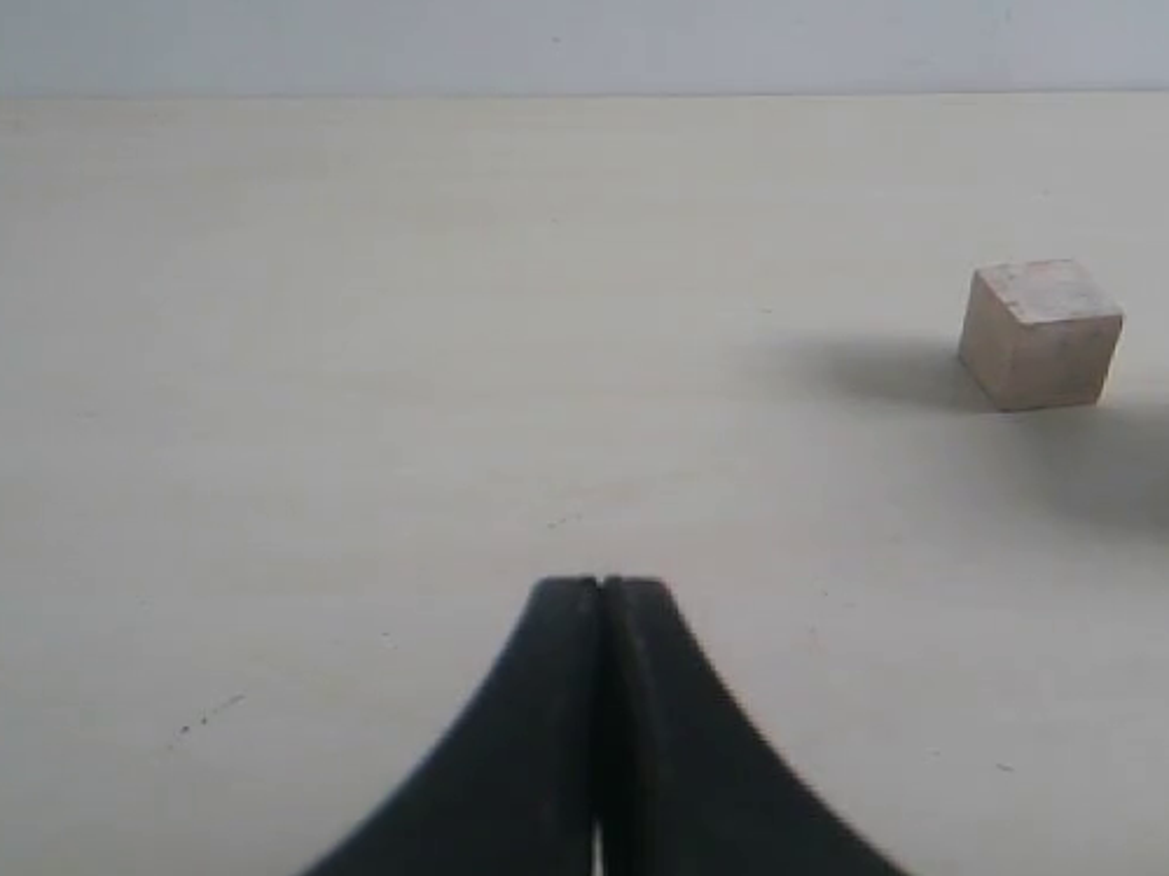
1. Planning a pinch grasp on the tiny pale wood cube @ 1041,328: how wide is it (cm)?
5.7
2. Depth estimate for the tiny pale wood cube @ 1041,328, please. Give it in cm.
40.8
